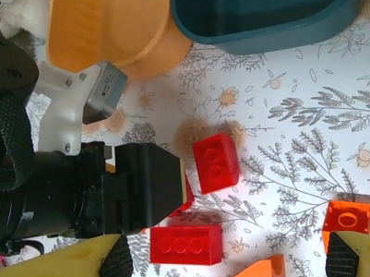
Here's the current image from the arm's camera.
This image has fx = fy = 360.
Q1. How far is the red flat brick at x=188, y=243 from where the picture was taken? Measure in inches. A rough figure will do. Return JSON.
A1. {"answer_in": 13}

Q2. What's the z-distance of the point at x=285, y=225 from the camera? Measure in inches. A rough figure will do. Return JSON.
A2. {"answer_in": 12}

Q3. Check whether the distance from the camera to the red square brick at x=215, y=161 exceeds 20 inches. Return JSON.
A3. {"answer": false}

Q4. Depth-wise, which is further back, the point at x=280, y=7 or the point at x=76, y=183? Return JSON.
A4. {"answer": "point at x=280, y=7"}

